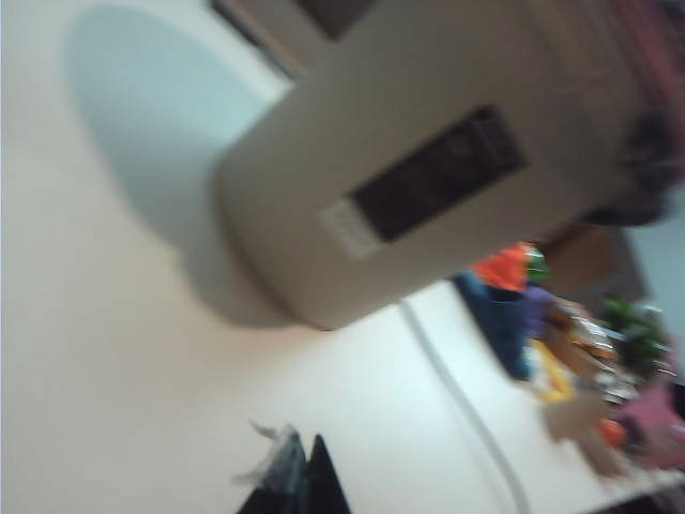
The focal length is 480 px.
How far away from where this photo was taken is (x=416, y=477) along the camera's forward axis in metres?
0.411

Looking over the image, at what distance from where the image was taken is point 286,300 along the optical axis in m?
0.366

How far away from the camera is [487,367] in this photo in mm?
751

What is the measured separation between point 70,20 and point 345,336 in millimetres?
316

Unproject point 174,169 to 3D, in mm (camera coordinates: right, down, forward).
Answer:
(-128, -64, 353)

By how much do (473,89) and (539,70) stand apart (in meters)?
0.034

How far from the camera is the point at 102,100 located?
0.325m

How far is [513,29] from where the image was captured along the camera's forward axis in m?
0.246

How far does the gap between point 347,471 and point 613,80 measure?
0.945 feet

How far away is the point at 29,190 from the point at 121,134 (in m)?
0.093

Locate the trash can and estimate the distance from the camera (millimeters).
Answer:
[428,161], 288 millimeters

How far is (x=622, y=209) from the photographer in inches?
11.64

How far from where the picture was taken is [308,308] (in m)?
0.367

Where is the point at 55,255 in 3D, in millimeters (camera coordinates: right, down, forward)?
(-145, -1, 239)

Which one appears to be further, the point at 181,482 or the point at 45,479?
the point at 181,482

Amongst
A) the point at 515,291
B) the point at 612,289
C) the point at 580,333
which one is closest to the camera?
the point at 515,291

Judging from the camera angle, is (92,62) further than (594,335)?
No

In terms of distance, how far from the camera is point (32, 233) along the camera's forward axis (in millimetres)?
234
